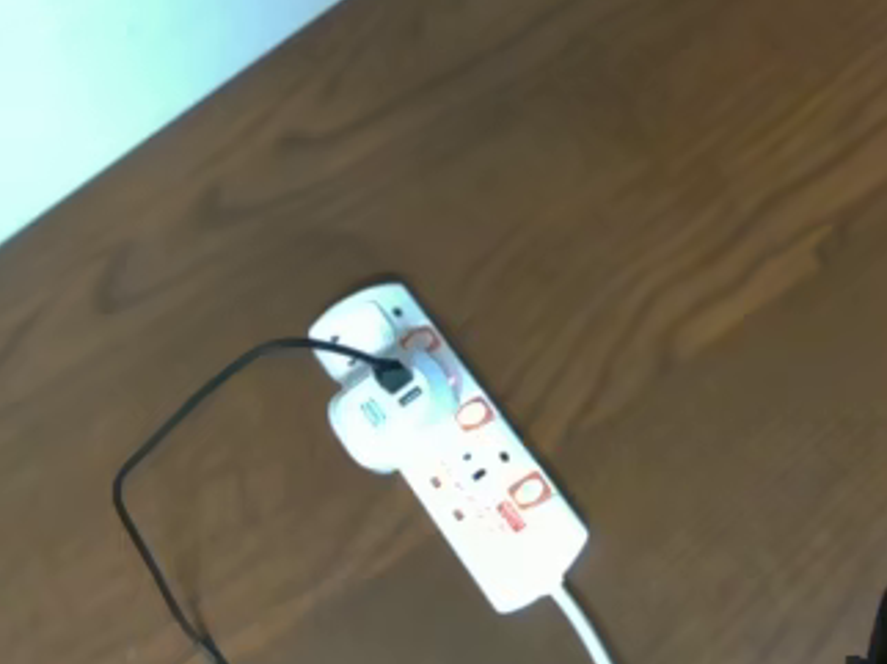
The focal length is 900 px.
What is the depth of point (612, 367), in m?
0.528
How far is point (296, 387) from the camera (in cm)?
56.9
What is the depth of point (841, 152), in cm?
53.4
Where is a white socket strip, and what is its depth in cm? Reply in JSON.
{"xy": [505, 516], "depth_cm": 49.0}
